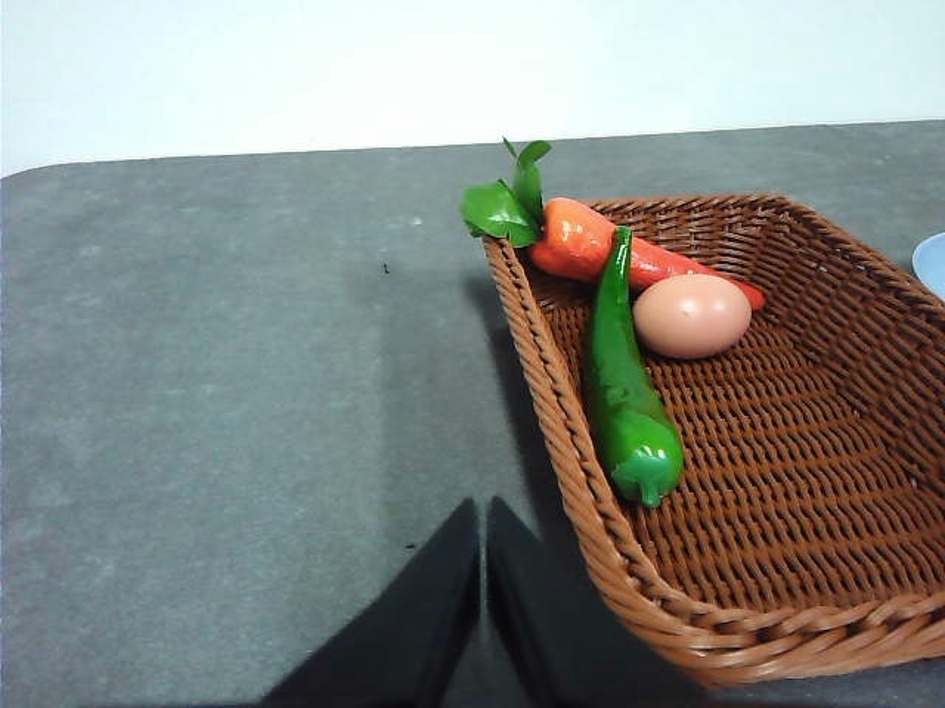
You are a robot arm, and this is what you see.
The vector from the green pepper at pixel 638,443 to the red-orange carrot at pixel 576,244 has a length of 14.9 centimetres.
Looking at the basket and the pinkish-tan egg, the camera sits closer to the basket.
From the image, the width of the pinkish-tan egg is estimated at 5.8 centimetres.
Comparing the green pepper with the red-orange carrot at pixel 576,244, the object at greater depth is the red-orange carrot.
